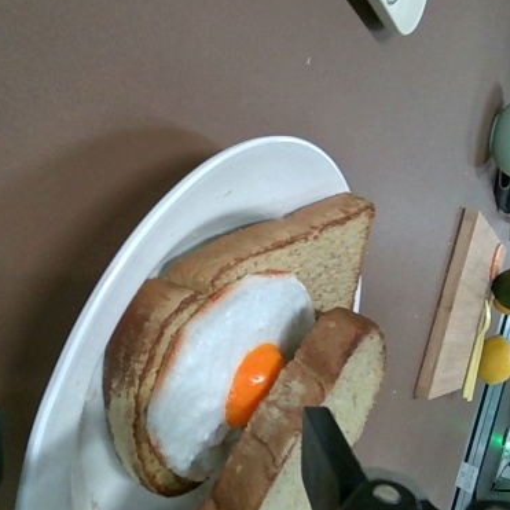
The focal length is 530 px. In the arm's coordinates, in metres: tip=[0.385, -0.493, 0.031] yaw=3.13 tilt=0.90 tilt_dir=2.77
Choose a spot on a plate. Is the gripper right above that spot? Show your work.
Plate: pixel (79, 495)
Going straight down, the gripper lands at: (102, 389)
Gap right in the image ≈ -0.015 m
Gap up in the image ≈ -0.036 m
Image right, in the arm's axes = (cos(yaw), sin(yaw)) = (cos(3.13), sin(3.13)) = (-1.000, 0.012)
Image up, in the arm's axes = (-sin(yaw), cos(yaw)) = (-0.012, -1.000)
Move = gap right × image right + gap up × image up = -0.015 × (-1.000, 0.012) + (-0.036) × (-0.012, -1.000) = (0.015, 0.036) m
New position = tip + move = (0.385, -0.493) + (0.015, 0.036) = (0.400, -0.457) m
Length of the move = √(0.015² + 0.036²) = 0.039 m
Lined up (within 0.02 m)? 0.039 ≥ 0.02, so no
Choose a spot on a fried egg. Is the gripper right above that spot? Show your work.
Fried egg: pixel (223, 364)
Going straight down, the gripper lands at: (102, 389)
Gap right in the image ≈ 0.039 m
Gap up in the image ≈ -0.003 m
Image right, in the arm's axes = (cos(yaw), sin(yaw)) = (cos(3.13), sin(3.13)) = (-1.000, 0.012)
Image up, in the arm's axes = (-sin(yaw), cos(yaw)) = (-0.012, -1.000)
Move = gap right × image right + gap up × image up = 0.039 × (-1.000, 0.012) + (-0.003) × (-0.012, -1.000) = (-0.039, 0.003) m
New position = tip + move = (0.385, -0.493) + (-0.039, 0.003) = (0.346, -0.490) m
Length of the move = √((-0.039)² + 0.003²) = 0.039 m
Lined up (within 0.02 m)? 0.039 ≥ 0.02, so no
